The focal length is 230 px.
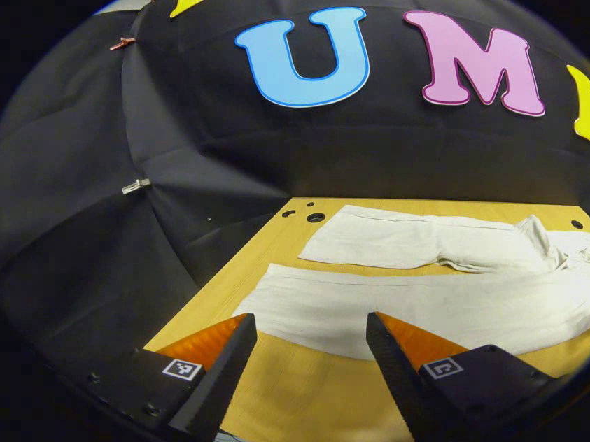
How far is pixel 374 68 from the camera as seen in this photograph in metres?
0.339

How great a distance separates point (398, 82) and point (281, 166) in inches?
16.66

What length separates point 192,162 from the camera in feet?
2.246

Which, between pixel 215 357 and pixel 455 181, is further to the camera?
pixel 455 181

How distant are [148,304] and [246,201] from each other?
55.6cm

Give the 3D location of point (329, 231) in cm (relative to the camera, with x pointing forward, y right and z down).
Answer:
(55.1, 8.7, 2.9)

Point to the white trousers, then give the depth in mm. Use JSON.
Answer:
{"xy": [424, 289], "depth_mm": 307}

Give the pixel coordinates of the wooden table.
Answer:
(299, 395)

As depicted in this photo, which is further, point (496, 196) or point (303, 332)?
point (496, 196)

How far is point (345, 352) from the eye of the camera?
0.243m

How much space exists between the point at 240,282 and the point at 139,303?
1.575 feet

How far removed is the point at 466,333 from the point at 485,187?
0.446m

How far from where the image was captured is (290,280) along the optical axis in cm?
41.1

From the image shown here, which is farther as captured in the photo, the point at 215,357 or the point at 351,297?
the point at 351,297

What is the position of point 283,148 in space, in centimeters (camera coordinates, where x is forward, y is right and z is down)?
(59.4, -3.5, -22.9)

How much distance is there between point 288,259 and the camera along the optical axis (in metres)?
0.489

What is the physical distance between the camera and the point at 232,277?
18.00 inches

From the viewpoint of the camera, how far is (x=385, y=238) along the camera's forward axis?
0.468 metres

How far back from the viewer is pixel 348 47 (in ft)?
1.053
